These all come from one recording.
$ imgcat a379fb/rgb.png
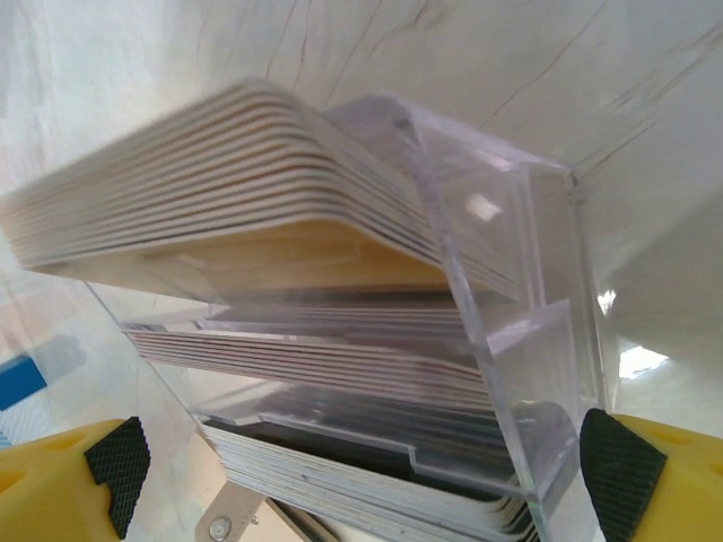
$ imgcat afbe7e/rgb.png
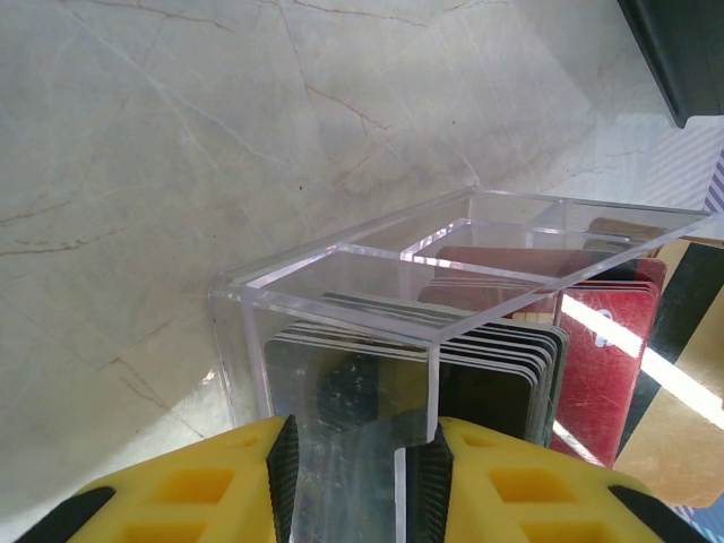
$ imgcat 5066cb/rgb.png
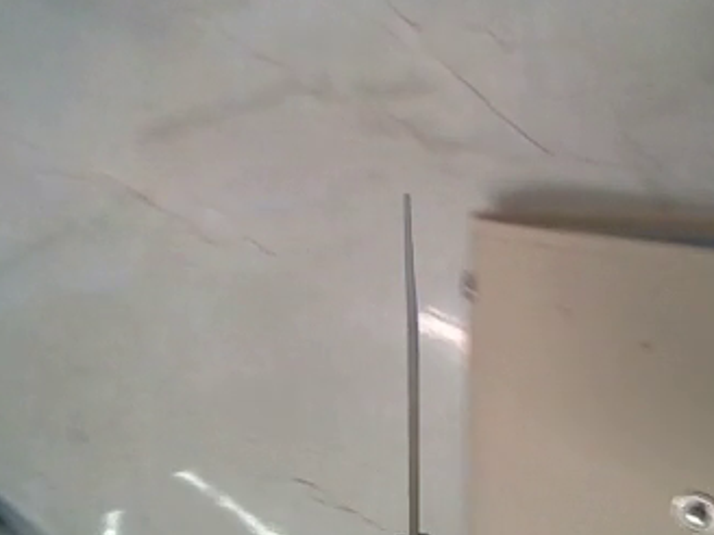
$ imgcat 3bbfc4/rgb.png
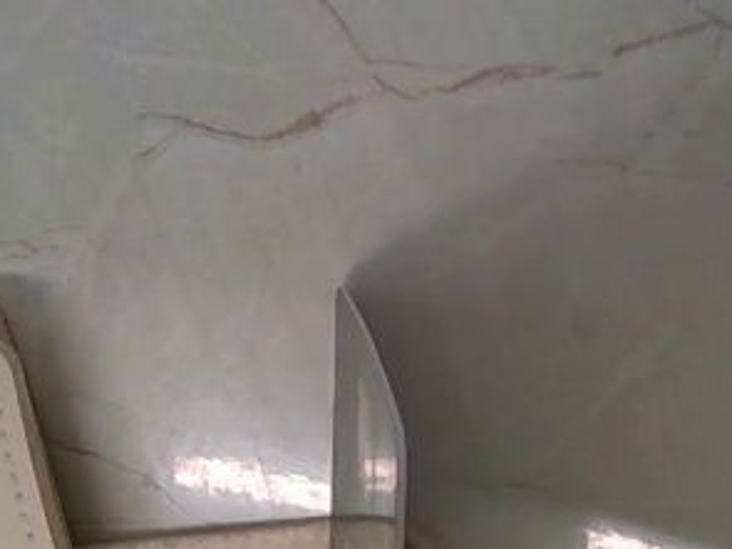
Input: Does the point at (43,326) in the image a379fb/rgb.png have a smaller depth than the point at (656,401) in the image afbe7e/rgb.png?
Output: No
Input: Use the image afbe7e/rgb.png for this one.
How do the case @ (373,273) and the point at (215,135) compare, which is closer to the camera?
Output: The point at (215,135)
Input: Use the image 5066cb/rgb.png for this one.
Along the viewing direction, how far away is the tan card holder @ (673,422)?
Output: 16.3 cm
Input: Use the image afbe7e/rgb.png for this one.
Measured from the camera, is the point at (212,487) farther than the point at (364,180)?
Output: No
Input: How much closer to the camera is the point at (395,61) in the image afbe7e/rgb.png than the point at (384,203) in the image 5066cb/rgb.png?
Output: 10.4 cm
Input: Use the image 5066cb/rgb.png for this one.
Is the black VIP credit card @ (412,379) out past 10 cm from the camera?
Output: Yes
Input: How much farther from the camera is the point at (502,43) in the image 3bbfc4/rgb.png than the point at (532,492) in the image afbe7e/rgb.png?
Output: 3.8 cm
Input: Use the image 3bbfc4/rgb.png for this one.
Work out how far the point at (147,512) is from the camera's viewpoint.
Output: 13.9 cm
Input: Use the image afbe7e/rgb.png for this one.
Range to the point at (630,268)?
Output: 10.2 cm
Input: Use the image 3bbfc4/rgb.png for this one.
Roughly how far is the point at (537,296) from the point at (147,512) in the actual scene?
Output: 6.7 cm
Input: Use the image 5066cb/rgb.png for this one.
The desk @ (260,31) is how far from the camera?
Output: 22.9 cm
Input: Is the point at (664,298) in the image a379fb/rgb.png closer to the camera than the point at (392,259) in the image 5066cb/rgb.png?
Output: Yes
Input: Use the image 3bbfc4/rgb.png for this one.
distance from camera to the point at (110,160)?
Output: 12.9 cm
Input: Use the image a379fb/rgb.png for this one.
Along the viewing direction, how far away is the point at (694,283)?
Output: 9.2 cm
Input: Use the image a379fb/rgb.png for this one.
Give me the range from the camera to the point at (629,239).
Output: 9.5 cm
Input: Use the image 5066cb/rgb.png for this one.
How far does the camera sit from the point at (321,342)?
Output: 23.5 cm
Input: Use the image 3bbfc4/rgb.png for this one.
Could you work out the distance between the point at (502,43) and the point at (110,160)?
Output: 5.4 cm
